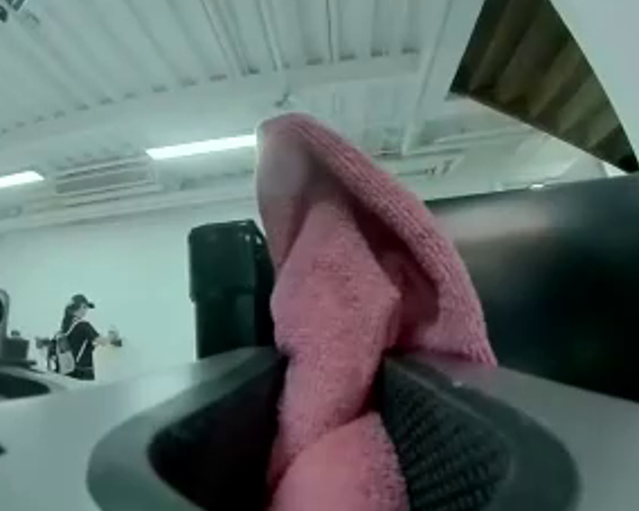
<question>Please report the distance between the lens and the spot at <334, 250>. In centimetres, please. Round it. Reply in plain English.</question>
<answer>The spot at <334, 250> lies at roughly 11 centimetres from the camera.</answer>
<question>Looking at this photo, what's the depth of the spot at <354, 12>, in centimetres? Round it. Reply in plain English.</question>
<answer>Along the camera's viewing axis, the spot at <354, 12> is 180 centimetres out.</answer>
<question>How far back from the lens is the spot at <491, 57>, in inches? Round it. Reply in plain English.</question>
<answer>The camera is separated from the spot at <491, 57> by 79 inches.</answer>
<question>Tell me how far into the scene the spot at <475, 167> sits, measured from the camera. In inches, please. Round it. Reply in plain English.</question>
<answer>The spot at <475, 167> lies at roughly 147 inches from the camera.</answer>
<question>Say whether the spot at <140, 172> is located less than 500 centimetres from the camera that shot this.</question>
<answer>Yes</answer>
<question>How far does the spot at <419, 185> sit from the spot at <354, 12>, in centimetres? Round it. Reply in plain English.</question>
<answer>The spot at <354, 12> and the spot at <419, 185> are 228 centimetres apart.</answer>
